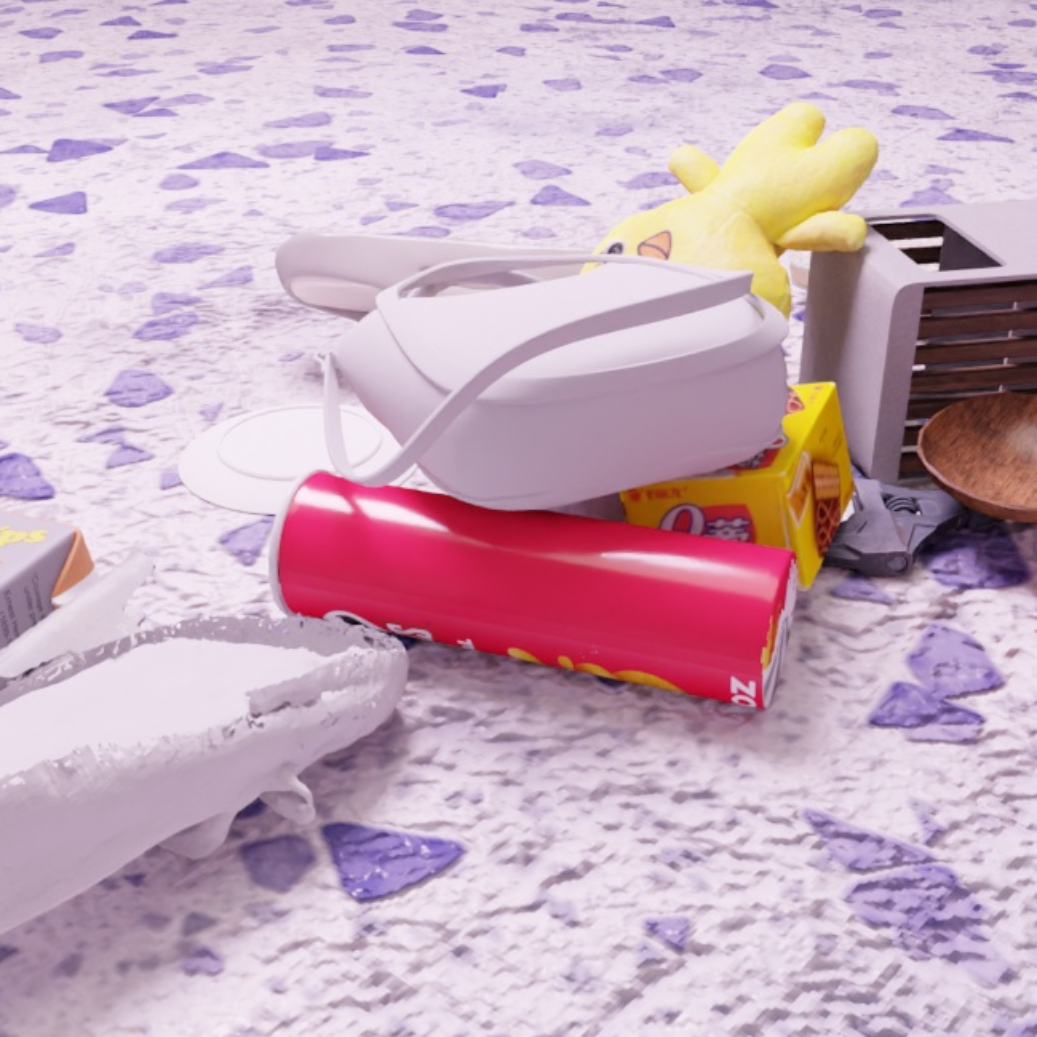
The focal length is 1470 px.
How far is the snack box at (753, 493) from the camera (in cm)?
70.4
